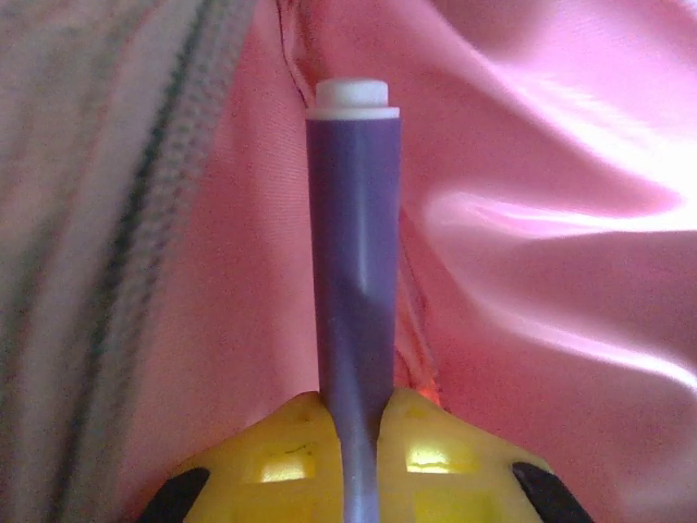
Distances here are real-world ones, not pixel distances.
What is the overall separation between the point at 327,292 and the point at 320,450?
0.027 metres

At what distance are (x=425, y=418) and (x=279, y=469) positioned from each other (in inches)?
1.07

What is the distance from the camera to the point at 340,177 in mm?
70

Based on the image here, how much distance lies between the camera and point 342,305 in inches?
3.01

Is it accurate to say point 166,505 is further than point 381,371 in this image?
No

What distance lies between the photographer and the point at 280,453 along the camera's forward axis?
72 millimetres

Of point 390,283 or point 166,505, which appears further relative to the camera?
point 390,283

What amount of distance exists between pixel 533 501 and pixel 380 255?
0.042 meters

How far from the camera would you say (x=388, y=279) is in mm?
78

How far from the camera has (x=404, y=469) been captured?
62 millimetres

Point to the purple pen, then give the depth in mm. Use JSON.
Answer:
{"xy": [351, 241], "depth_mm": 73}

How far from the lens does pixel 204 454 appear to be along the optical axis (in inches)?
2.69

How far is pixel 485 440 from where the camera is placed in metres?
0.070

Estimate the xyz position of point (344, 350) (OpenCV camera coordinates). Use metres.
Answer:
(-0.001, 0.016, 0.079)

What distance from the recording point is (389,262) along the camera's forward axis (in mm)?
77

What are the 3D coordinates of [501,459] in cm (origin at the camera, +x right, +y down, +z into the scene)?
(2.3, 3.0, 6.4)

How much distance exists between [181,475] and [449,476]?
39mm
